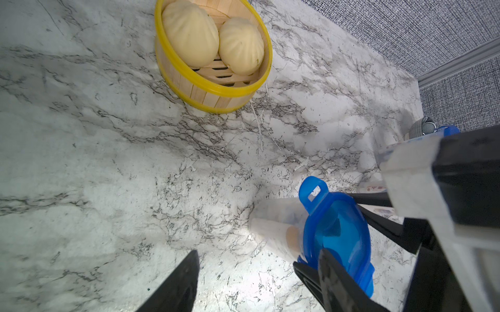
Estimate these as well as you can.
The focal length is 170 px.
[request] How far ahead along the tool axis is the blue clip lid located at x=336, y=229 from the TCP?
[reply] 5.1 cm.
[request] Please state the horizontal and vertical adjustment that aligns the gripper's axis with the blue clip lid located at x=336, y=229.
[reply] 7.2 cm to the right, 3.6 cm down.
